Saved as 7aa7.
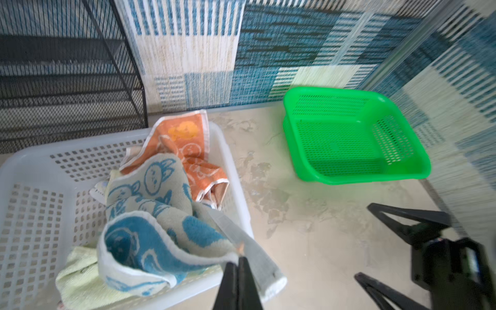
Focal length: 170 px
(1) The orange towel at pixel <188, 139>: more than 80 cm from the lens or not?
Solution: No
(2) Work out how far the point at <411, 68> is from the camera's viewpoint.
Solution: Approximately 56.5 cm
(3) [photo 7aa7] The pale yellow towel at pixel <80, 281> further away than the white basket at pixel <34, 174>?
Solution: No
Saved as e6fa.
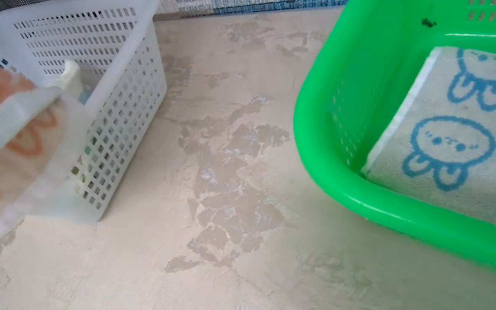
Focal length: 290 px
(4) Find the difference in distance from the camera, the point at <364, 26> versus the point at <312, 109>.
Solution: Approximately 3.8 cm
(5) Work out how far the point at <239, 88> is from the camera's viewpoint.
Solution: Approximately 35.4 cm
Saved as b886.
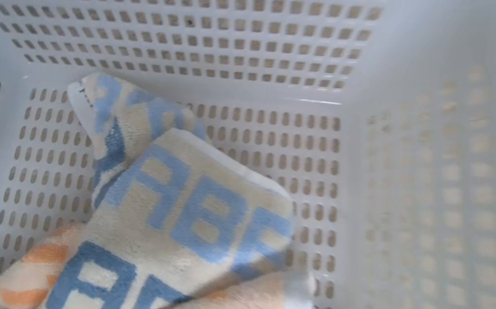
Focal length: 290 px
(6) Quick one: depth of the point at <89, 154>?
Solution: Approximately 21.3 cm
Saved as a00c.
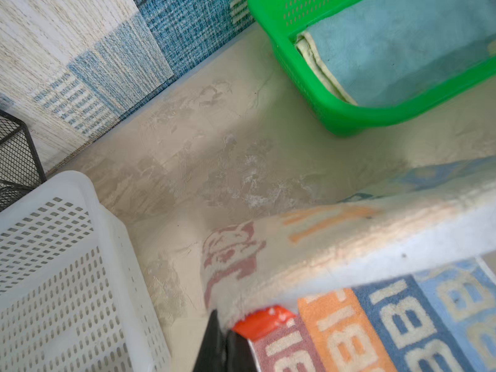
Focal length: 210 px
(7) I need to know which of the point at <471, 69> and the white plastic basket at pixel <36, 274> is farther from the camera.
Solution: The white plastic basket at pixel <36, 274>
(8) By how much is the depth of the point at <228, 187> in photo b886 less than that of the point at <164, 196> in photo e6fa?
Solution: 13.0 cm
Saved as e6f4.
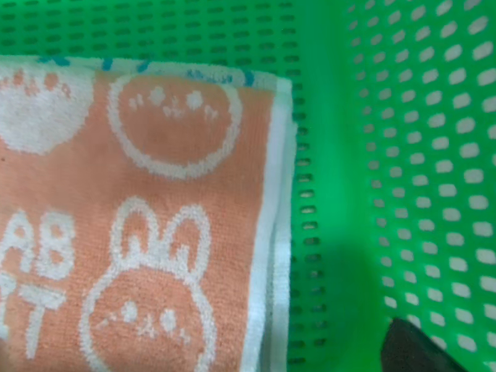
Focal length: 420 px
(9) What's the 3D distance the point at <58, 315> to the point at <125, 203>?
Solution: Approximately 4.7 cm
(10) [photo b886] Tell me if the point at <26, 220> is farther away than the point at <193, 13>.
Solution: Yes
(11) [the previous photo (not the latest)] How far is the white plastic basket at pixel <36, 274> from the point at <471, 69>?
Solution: Approximately 54.9 cm
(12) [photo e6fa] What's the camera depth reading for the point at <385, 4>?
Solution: Approximately 24.4 cm
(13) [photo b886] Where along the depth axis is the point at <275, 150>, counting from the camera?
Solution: Approximately 21.7 cm
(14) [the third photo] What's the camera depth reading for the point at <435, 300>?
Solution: Approximately 13.9 cm
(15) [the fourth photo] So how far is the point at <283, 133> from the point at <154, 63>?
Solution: Approximately 25.1 cm
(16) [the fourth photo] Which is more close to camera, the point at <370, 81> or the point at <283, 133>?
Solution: The point at <370, 81>
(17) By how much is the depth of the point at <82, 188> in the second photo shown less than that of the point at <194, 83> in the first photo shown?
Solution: 20.6 cm
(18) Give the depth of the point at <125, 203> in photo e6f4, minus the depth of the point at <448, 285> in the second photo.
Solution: -4.8 cm
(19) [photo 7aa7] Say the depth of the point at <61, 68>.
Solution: Approximately 33.0 cm
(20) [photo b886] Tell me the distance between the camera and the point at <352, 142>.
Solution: Approximately 21.7 cm
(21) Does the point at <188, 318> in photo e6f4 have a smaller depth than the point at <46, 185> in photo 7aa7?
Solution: Yes
